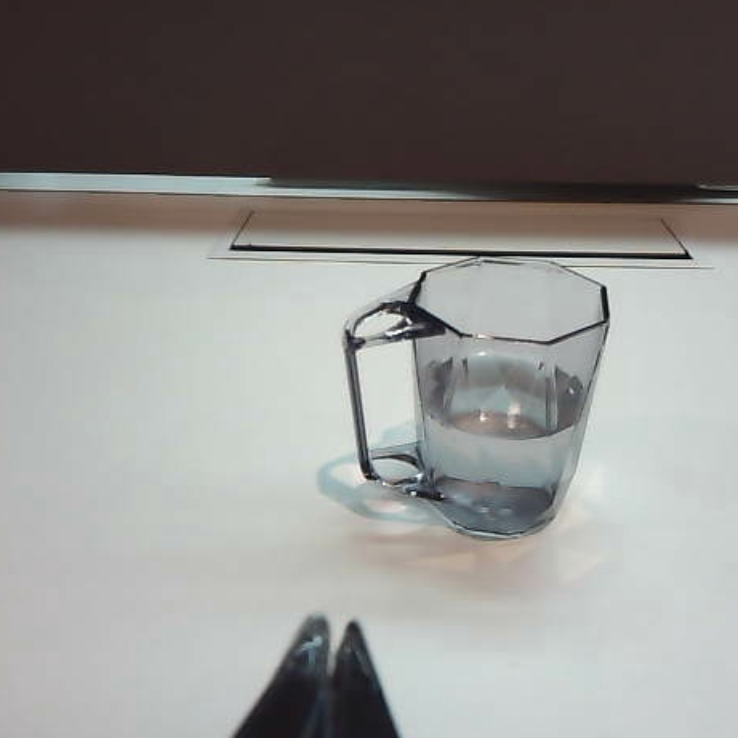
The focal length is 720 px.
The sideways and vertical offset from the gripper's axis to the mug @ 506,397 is 2 inches to the right and 3 inches down.
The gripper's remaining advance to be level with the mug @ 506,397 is 7 inches.
